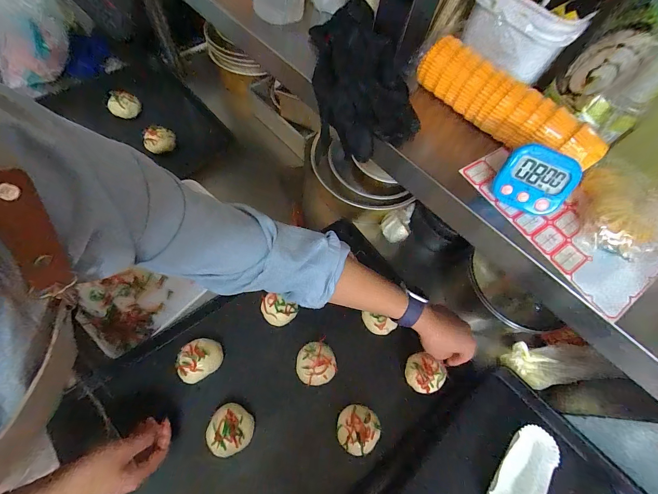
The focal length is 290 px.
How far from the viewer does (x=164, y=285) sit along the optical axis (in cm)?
55.9

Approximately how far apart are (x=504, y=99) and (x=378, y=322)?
1.263 ft

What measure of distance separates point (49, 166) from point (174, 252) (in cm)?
10.7

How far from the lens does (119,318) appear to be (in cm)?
52.8

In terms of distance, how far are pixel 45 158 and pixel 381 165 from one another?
508mm

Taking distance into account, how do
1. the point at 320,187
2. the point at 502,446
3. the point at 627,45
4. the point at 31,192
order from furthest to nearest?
the point at 320,187 → the point at 502,446 → the point at 627,45 → the point at 31,192

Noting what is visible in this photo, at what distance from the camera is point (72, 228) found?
17.3 cm

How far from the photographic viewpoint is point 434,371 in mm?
510

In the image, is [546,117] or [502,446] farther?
[502,446]

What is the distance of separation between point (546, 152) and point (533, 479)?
0.499 m

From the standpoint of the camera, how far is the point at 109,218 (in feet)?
0.606

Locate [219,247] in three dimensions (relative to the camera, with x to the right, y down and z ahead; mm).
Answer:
(-101, 1, 271)

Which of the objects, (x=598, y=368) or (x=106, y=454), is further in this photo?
(x=598, y=368)

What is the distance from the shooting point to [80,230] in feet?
0.578

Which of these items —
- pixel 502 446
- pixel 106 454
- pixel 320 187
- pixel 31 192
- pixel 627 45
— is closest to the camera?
pixel 31 192

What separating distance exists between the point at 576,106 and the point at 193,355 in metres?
0.629

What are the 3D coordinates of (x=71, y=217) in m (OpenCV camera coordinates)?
(-0.149, -0.017, 0.171)

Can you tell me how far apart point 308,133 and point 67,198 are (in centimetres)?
55.6

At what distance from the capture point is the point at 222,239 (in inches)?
10.70

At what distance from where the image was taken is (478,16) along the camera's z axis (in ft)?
1.124

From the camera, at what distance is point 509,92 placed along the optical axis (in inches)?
12.63

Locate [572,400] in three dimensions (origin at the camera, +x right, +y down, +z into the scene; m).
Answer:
(0.420, 0.265, 0.507)

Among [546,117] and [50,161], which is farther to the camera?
[546,117]
